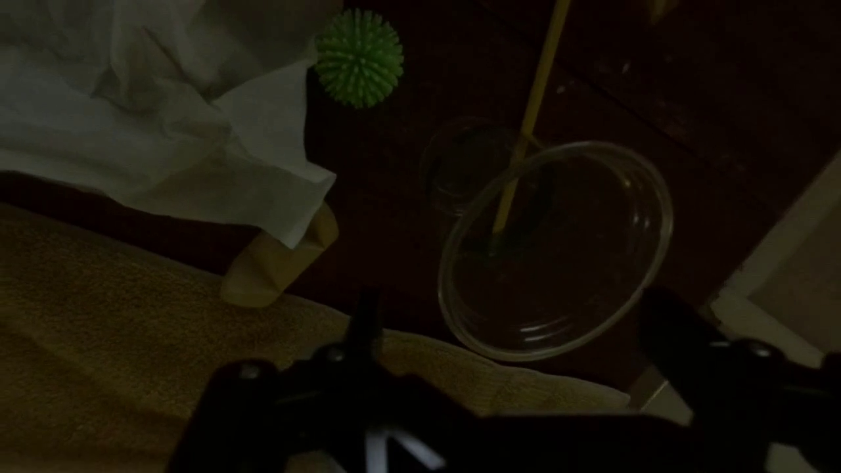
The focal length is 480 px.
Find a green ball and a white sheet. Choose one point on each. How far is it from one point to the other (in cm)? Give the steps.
Green ball: pixel (359, 60), depth ≈ 19.8 cm
White sheet: pixel (158, 125), depth ≈ 20.1 cm
Gap across the image ≈ 8.8 cm
Depth gap = 20.1 - 19.8 = 0.3 cm
Total distance = √(gap across the image² + depth gap²) = √(8.8² + 0.3²) = 8.8 cm
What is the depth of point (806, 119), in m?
0.320
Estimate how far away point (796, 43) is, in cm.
28.5
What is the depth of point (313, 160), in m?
0.242
